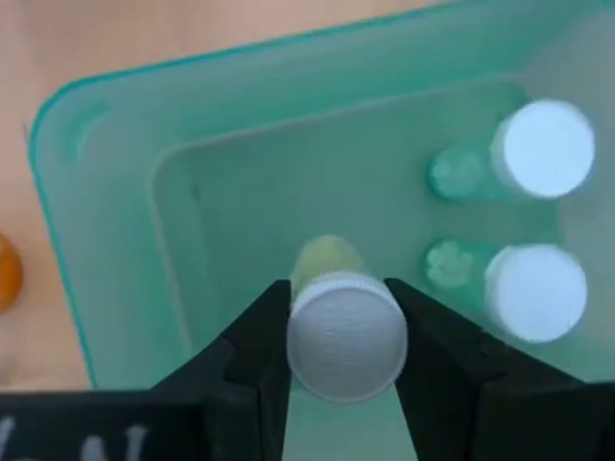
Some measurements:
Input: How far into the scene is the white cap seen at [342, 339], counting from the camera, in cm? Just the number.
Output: 8
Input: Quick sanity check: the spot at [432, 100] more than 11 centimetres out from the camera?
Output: yep
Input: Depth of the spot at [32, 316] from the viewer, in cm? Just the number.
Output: 16
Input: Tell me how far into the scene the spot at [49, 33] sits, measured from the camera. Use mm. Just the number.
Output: 153
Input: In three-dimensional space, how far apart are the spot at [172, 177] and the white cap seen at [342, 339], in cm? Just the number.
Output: 11
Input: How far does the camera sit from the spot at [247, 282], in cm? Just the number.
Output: 17
